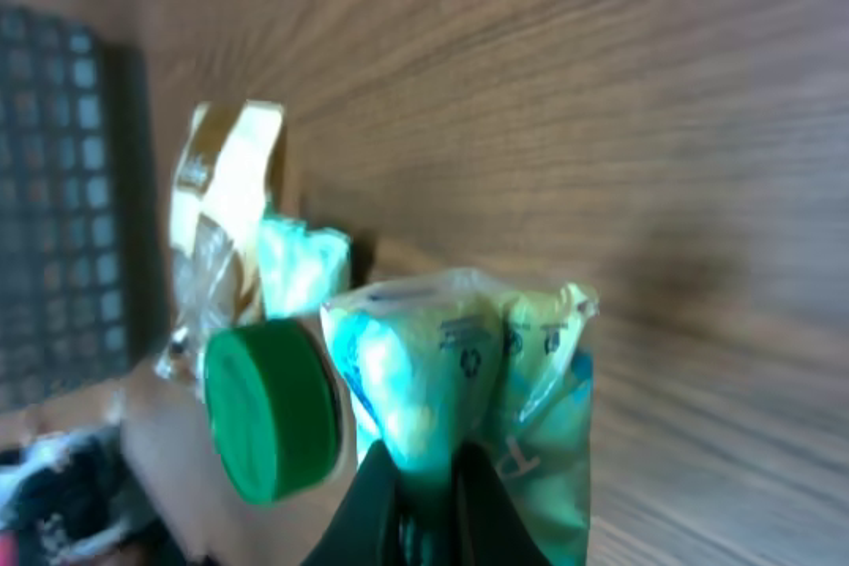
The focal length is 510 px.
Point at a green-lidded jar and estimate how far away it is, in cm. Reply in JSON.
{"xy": [275, 410], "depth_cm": 16.1}
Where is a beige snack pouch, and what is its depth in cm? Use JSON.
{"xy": [221, 172], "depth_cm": 31.4}
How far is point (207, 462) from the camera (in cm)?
49.2
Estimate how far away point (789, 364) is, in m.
0.13
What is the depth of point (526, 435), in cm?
9.7
